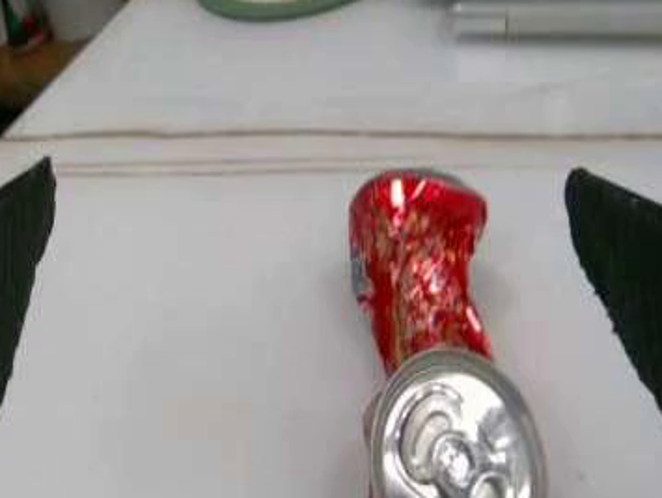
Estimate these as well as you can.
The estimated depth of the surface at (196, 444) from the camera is 247 millimetres.
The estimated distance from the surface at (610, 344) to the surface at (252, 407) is 141 millimetres.
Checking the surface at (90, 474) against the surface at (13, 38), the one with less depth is the surface at (90, 474).
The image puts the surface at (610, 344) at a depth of 252 millimetres.
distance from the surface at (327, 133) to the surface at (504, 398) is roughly 192 millimetres
